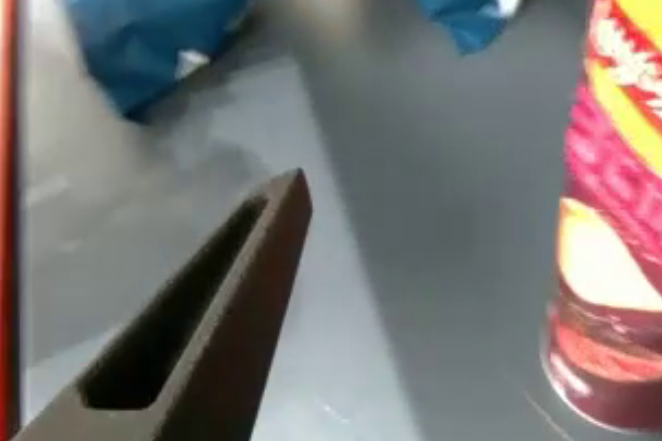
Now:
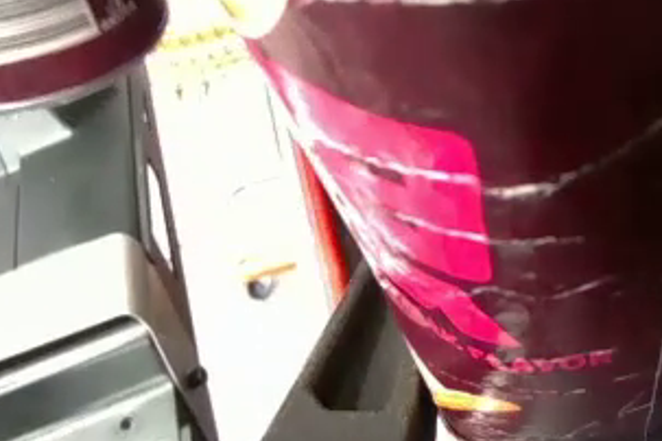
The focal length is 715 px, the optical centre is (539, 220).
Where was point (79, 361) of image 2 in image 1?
out of view
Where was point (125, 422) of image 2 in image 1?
out of view
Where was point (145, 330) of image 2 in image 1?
out of view
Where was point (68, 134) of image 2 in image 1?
out of view
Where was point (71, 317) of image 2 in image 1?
out of view
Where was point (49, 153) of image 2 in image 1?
out of view
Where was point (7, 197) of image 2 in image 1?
out of view
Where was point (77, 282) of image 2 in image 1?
out of view
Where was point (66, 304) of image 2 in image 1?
out of view
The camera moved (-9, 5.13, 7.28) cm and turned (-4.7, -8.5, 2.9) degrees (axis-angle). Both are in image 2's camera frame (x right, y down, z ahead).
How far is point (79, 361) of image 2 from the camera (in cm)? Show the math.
Match in image 1: out of view, so can't triangulate
Depth by eye ≈ 33.7 cm
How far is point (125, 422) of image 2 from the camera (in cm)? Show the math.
Match in image 1: out of view, so can't triangulate
Depth by eye ≈ 33.9 cm
